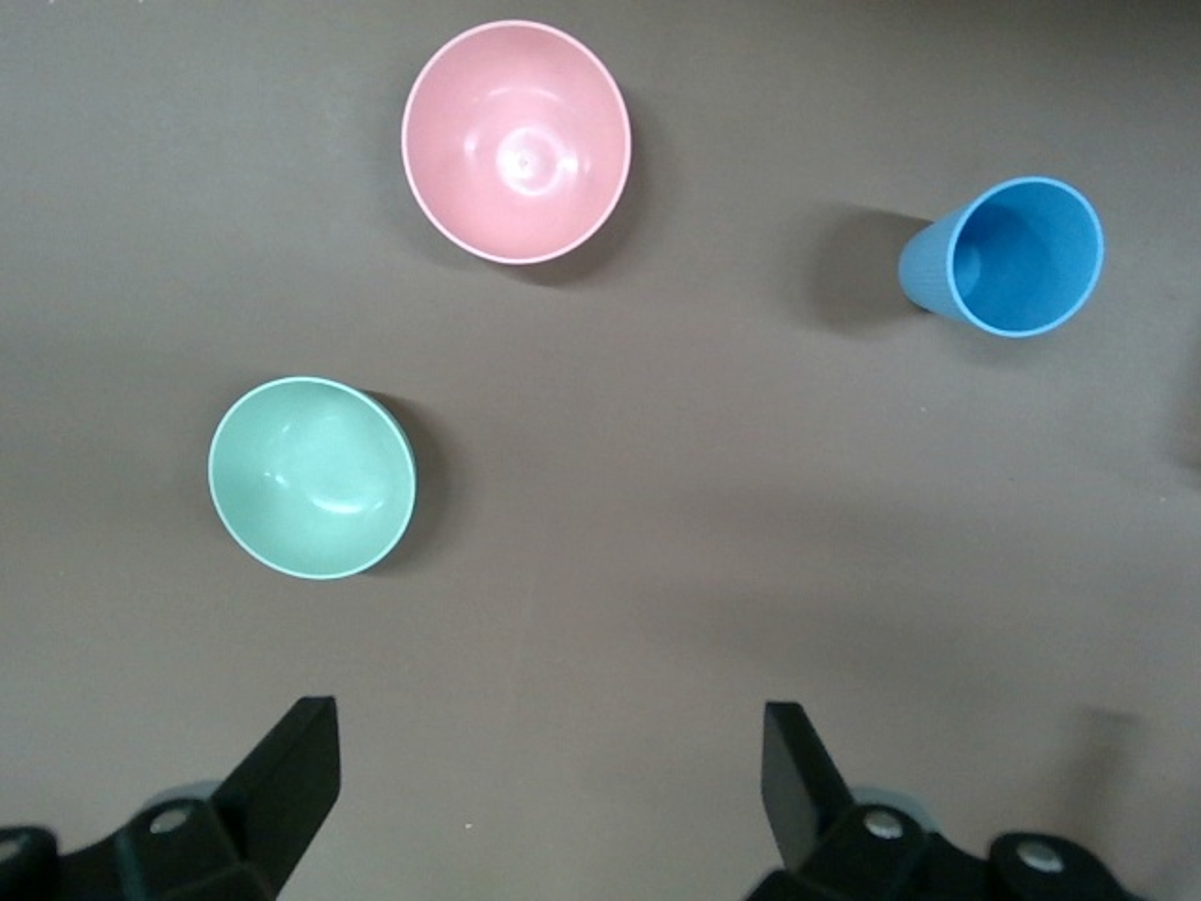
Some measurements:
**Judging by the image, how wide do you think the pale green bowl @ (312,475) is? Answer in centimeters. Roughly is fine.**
13

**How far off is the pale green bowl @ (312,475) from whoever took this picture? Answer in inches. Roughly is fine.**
21

